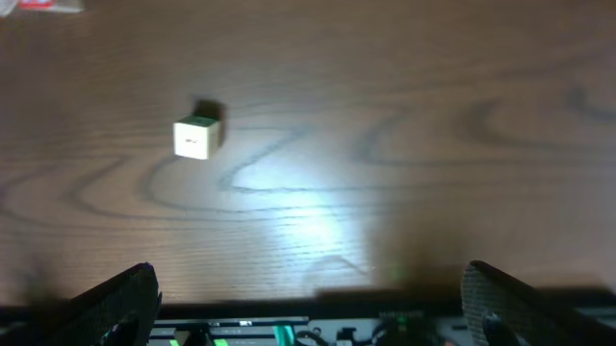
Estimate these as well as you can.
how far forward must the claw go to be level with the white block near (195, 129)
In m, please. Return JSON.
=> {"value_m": 0.188}
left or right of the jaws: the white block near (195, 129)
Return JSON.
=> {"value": "left"}
